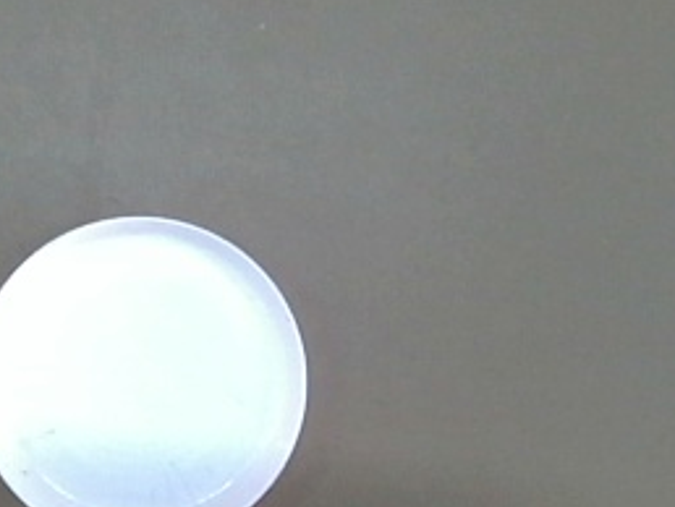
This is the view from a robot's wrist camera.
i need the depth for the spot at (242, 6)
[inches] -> 22.6 inches.
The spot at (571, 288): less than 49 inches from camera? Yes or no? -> Yes.
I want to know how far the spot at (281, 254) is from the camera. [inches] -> 22.7 inches.
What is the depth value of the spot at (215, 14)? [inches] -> 22.5 inches.
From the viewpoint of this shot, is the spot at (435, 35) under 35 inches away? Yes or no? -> Yes.
